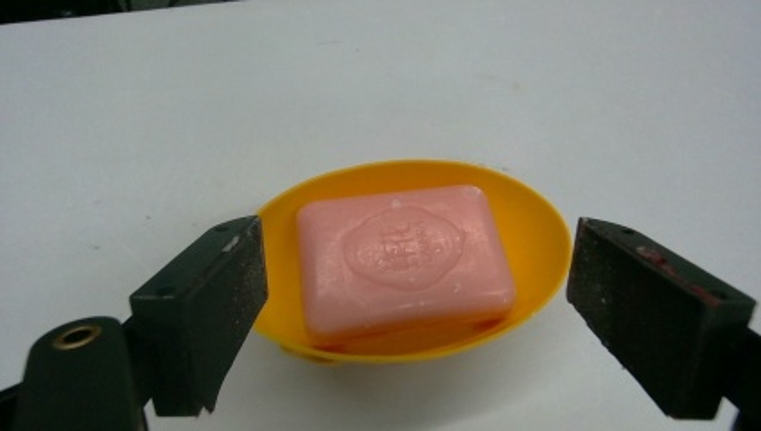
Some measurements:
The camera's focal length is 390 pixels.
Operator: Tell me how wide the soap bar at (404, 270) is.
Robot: Around 51 mm across.
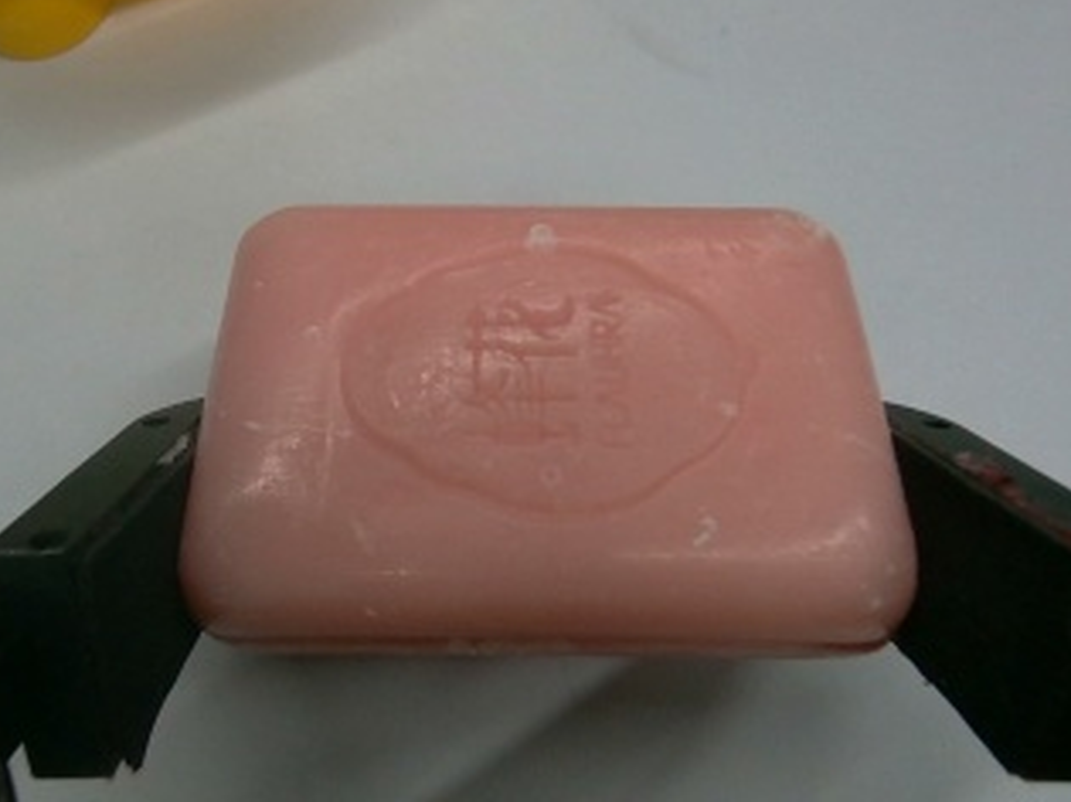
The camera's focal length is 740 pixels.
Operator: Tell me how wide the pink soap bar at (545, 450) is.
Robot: Around 49 mm across.
